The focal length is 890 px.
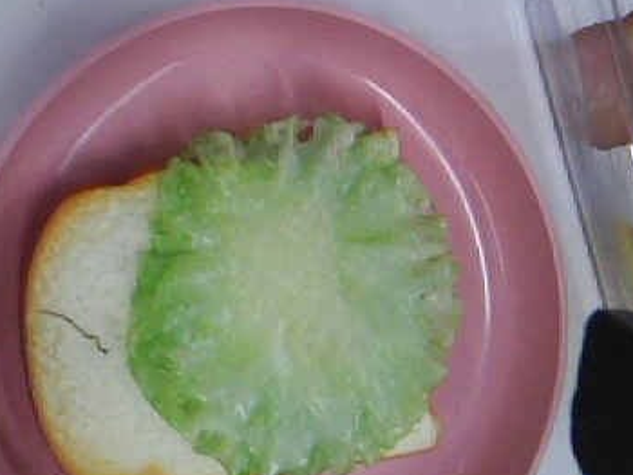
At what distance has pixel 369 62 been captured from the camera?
0.303m

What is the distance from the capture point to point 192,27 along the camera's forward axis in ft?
0.906

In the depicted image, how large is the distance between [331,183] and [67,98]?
9.0 cm

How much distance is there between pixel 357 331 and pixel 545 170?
0.364 ft

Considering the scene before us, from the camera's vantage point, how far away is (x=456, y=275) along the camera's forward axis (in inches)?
12.54

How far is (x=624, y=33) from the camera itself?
30.5 cm

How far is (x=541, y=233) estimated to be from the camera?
1.064 ft

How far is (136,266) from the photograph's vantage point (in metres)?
0.274

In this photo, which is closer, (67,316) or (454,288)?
(67,316)

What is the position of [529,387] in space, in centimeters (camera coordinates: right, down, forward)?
(7.4, 5.2, 33.5)

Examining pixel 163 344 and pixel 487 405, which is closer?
pixel 163 344

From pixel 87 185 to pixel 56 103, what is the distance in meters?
0.031

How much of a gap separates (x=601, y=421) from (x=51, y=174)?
19.8cm

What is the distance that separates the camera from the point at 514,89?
0.352m

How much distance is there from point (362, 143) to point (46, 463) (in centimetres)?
14.4

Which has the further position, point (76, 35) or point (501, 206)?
point (501, 206)

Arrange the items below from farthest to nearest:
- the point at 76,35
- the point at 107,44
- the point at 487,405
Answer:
the point at 487,405 > the point at 76,35 > the point at 107,44

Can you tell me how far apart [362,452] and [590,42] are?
16.4 centimetres

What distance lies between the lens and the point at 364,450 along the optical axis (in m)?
0.304

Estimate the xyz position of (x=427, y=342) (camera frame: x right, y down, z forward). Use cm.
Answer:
(3.7, 3.5, 31.2)

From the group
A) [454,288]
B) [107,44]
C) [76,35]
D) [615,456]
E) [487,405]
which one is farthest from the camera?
[487,405]

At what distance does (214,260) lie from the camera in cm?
28.0

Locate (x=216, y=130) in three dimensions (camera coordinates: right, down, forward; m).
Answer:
(-0.034, -0.036, 0.300)
